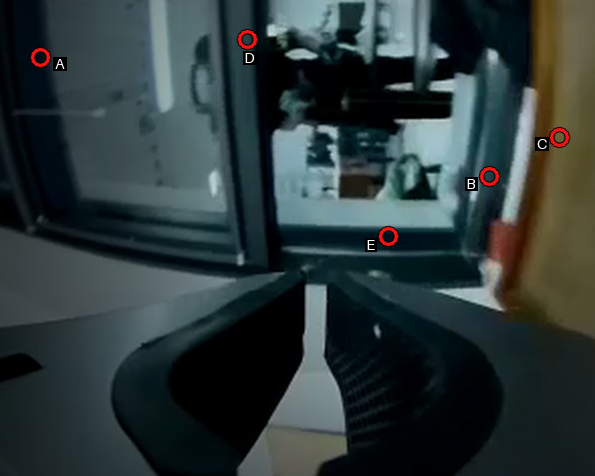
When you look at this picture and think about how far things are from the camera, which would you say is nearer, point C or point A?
Point C
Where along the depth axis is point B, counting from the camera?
27.5 inches
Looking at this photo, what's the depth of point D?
20.6 inches
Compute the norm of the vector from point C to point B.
24.4 inches
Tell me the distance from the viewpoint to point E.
37.0 inches
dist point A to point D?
29.8 inches
